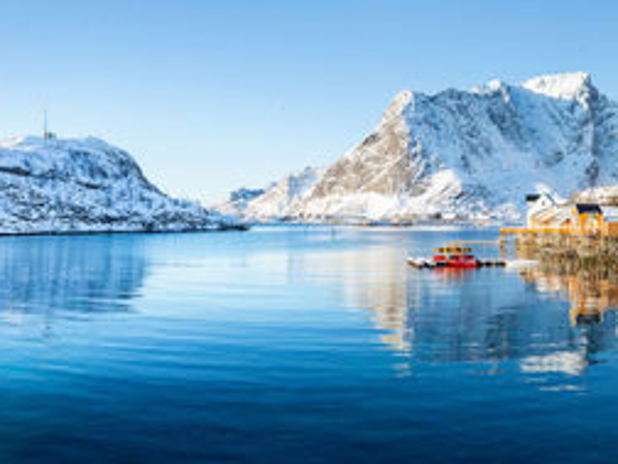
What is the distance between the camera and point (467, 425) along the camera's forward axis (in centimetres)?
1759

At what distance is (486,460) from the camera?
15.2m

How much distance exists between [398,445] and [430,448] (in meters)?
0.68

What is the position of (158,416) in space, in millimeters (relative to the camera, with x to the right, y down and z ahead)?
(-3824, 4625, 17751)

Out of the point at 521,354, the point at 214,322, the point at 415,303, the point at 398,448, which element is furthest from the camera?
the point at 415,303

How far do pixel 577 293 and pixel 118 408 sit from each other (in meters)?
39.9

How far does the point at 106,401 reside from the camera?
62.8 feet

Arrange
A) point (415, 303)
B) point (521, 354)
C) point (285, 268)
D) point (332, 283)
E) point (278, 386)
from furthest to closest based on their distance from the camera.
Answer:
point (285, 268)
point (332, 283)
point (415, 303)
point (521, 354)
point (278, 386)

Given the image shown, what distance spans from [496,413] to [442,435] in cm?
261

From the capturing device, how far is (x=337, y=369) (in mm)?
23979

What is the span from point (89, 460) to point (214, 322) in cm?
2052

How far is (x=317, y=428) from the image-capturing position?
17090 mm

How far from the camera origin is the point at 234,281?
2374 inches

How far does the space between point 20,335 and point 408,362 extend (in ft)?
54.3

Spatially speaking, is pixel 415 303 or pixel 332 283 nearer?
pixel 415 303

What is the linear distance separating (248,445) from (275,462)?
122 cm

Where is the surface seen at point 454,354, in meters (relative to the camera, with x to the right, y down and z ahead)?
(5.38, 4.59, 27.26)

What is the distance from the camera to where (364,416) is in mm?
18185

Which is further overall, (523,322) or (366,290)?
(366,290)

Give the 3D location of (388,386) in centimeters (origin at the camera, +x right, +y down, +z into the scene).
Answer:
(231, 458, 2147)

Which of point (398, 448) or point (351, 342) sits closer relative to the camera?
point (398, 448)

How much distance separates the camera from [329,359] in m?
25.8

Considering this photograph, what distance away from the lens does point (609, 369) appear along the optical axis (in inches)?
979
